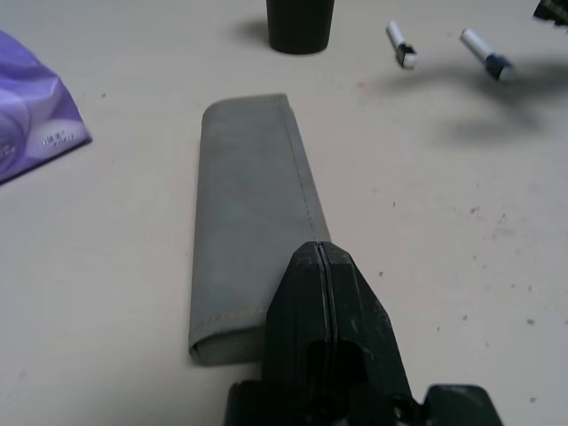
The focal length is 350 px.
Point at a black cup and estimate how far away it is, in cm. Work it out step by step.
Position in the image: (298, 22)
Endpoints: (268, 27), (330, 27)
Span in pixels = 330 - 268 = 62 px
Real span ≈ 6.0 cm
Depth = focal length * real span / span in pixels = 350 * 6.0 / 62 = 33.9 cm
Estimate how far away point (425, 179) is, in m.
0.208
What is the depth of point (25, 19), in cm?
41.0
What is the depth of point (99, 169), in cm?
21.5
